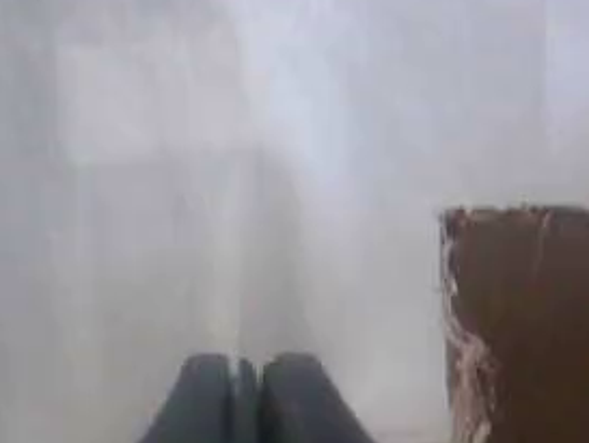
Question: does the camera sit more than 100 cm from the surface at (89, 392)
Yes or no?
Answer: no

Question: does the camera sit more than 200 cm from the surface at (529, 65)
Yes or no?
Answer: no

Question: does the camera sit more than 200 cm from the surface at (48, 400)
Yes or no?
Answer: no

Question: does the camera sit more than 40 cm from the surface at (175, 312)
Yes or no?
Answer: yes

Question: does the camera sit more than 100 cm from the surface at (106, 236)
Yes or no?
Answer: no

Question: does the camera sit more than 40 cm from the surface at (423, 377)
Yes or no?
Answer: yes

